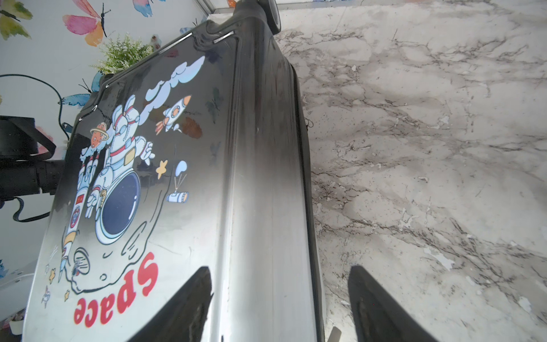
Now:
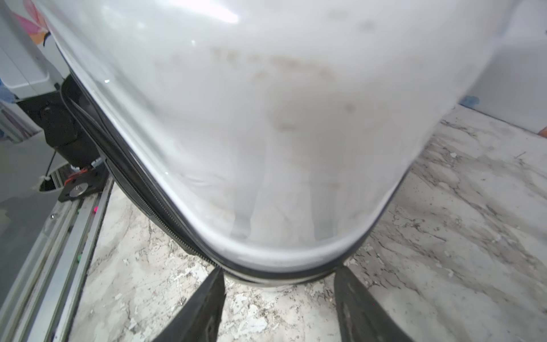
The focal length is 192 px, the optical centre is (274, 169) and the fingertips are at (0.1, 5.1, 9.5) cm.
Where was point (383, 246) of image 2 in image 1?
[340, 176]
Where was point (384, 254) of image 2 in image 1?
[342, 181]
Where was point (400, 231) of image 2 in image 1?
[344, 158]
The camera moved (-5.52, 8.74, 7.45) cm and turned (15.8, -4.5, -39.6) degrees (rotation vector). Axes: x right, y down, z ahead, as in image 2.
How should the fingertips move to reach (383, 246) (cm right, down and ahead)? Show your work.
Same point in image 1: (340, 176)
Lens distortion: small
Corrected for the turn = (340, 176) rotated by (-15.8, 4.5, 39.6) degrees = (321, 279)
Disparity in x = 321 - 383 = -62 px
Pixels from centre = 321 - 274 = 47 px
Depth = (focal length * move right - pixels from centre * move ahead) / disparity = (192 * (-5.52) - 47 * 7.45) / (-62) = (-1059.84 - 350.15) / (-62) = -1409.99 / (-62) = 22.7 cm
Right of the camera: about 12.9 cm
Down from the camera: about 8.5 cm
From the fingertips = (right, down, depth) - fingertips = (12.9, 8.5, 22.7) - (0.1, 5.1, 9.5) = (12.8, 3.4, 13.2) cm
Between the fingers? no
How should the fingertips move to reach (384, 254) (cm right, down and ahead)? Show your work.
Same point in image 1: (342, 181)
Lens distortion: small
Corrected for the turn = (342, 181) rotated by (-15.8, 4.5, 39.6) degrees = (320, 286)
Disparity in x = 320 - 384 = -64 px
Pixels from centre = 320 - 274 = 46 px
Depth = (focal length * move right - pixels from centre * move ahead) / disparity = (192 * (-5.52) - 46 * 7.45) / (-64) = (-1059.84 - 342.7) / (-64) = -1402.54 / (-64) = 21.9 cm
Right of the camera: about 12.5 cm
Down from the camera: about 9.1 cm
From the fingertips = (right, down, depth) - fingertips = (12.5, 9.1, 21.9) - (0.1, 5.1, 9.5) = (12.4, 4.0, 12.4) cm
Between the fingers? no
